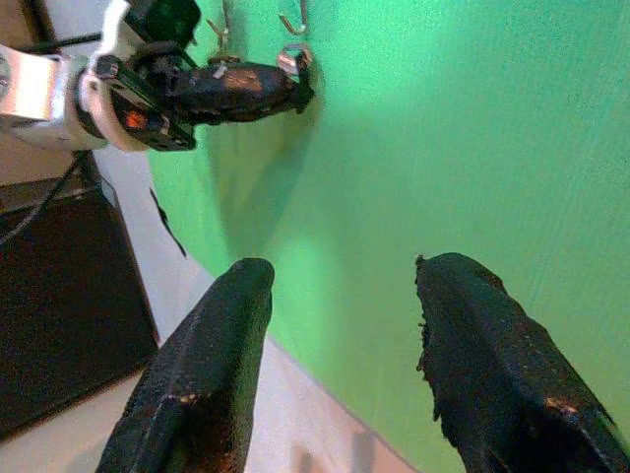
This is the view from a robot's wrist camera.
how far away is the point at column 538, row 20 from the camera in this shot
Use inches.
That's 5.5in.
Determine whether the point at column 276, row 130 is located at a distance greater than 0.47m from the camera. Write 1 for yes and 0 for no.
0
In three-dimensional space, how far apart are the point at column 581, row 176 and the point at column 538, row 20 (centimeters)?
About 5.9cm apart.
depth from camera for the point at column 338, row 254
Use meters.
Close to 0.280m.
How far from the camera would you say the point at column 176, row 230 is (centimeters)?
Looks like 56.2cm.
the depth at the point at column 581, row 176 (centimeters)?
Close to 14.8cm.
